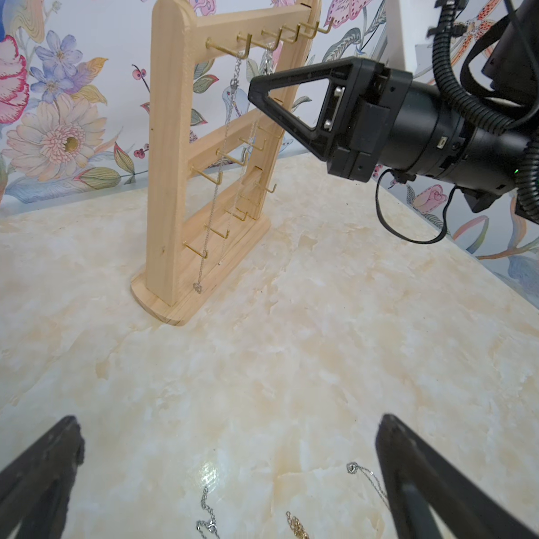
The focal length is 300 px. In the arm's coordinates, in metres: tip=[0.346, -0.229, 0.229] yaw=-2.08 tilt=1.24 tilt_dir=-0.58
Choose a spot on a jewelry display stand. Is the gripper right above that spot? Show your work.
Jewelry display stand: pixel (172, 163)
Going straight down, the gripper lands at: (182, 518)
Error right in the image: about -0.041 m
Error up in the image: about 0.184 m
Image right, in the arm's axes = (cos(yaw), sin(yaw)) = (cos(-2.08), sin(-2.08)) = (-0.487, -0.873)
Image up, in the arm's axes = (-sin(yaw), cos(yaw)) = (0.873, -0.487)
Move = error right * image right + error up * image up = -0.041 * (-0.487, -0.873) + 0.184 * (0.873, -0.487) = (0.181, -0.054) m
Target = tip + move = (0.346, -0.229) + (0.181, -0.054) = (0.527, -0.283) m
Distance to move = sqrt(0.181^2 + (-0.054)^2) = 0.189 m
Lined up (within 0.02 m)? 0.189 >= 0.02, so no
